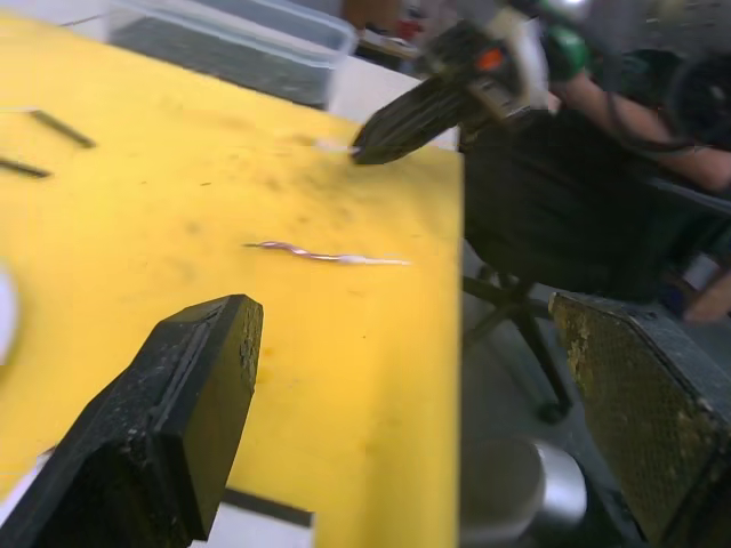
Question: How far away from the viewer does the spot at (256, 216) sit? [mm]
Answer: 253

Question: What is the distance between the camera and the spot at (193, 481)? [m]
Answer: 0.061

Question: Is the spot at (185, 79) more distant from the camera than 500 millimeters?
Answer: no

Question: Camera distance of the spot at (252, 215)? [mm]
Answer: 253

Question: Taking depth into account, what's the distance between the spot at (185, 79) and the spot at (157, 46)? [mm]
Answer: 43

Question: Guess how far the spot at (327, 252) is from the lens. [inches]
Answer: 9.7

